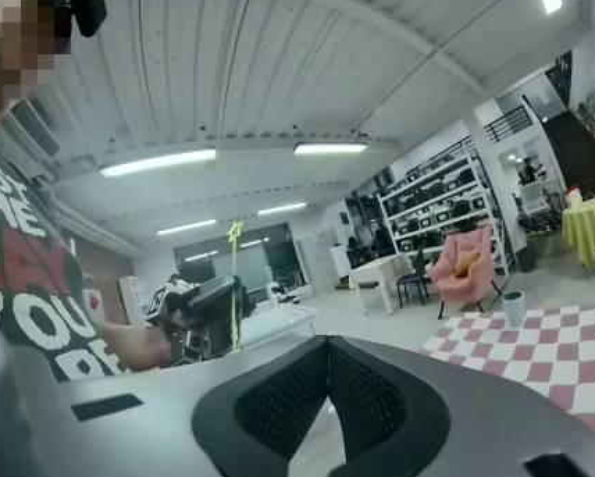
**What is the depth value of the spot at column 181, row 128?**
around 210.0 cm

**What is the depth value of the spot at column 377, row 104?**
around 247.1 cm

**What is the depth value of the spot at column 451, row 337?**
around 66.2 cm

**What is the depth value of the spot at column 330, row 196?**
around 567.7 cm

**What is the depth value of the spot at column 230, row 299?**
around 33.4 cm

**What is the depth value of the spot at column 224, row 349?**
around 32.6 cm

